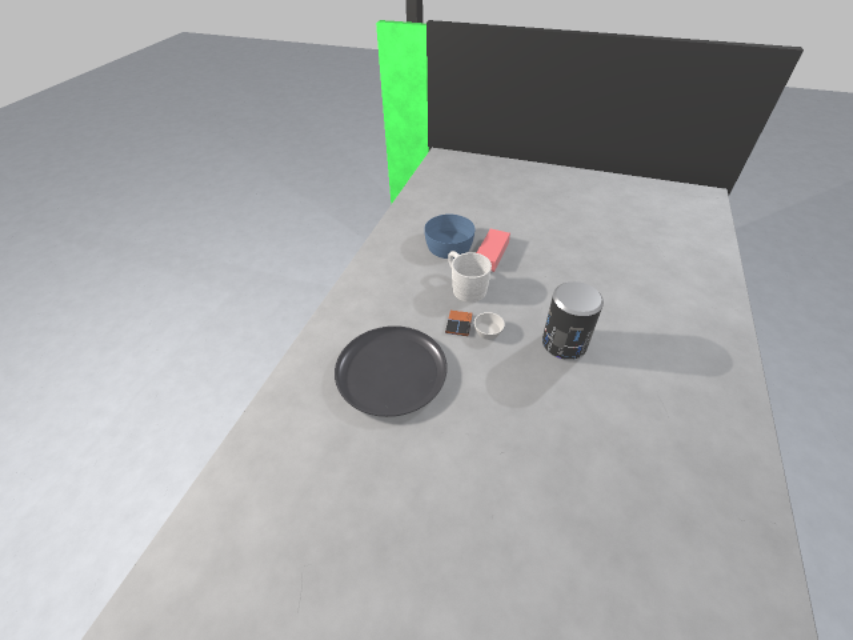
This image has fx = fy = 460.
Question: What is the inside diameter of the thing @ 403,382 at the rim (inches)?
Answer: 7 inches

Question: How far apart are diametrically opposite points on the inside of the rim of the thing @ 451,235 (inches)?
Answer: 4 inches

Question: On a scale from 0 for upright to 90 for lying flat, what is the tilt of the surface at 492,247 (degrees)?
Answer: 89°

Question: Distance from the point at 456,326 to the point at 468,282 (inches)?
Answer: 3 inches

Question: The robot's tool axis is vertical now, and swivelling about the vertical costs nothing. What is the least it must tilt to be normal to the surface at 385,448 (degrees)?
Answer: 0°

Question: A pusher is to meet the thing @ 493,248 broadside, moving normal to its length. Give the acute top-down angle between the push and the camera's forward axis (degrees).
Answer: 67°

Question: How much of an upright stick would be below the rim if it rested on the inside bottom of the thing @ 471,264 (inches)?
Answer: 2 inches

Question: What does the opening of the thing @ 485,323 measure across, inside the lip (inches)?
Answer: 2 inches

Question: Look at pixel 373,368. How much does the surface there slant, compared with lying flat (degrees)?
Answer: 0°

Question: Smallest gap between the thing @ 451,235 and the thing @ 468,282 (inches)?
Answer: 1 inch

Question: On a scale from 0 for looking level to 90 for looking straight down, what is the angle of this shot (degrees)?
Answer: 46°

